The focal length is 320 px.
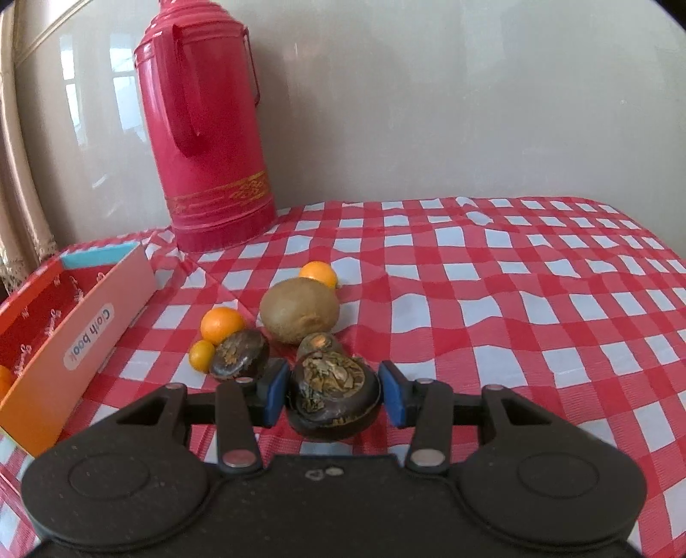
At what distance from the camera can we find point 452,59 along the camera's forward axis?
0.359 metres

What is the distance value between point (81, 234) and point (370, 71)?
0.720 metres

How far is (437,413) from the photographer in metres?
0.074

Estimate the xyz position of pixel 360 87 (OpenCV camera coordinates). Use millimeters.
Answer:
(38, -301, 403)

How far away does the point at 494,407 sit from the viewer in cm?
7.5

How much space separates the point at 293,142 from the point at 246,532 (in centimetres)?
50.3

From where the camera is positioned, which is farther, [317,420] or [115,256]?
[115,256]

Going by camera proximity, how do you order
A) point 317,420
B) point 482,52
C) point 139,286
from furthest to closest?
1. point 482,52
2. point 139,286
3. point 317,420

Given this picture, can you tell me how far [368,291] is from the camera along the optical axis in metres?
0.277

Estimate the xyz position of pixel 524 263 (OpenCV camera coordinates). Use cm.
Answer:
(19.1, -2.9, 28.3)

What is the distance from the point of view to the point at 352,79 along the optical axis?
1.302 ft

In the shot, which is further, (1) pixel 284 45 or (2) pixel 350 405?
(1) pixel 284 45

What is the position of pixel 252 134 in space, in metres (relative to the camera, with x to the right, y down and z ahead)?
(-0.107, -0.203, 0.370)

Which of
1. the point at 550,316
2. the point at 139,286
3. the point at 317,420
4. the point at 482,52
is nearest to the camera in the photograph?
the point at 317,420

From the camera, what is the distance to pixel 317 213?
0.448 metres

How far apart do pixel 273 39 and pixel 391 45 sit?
17.7cm

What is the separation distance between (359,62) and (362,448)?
1.564ft

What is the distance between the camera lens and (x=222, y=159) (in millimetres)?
343

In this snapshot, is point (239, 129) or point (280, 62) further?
point (280, 62)

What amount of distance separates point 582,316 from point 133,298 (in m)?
0.424

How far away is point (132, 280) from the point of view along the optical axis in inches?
11.04

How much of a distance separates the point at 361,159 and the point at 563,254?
0.321m

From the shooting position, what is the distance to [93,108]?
423 mm
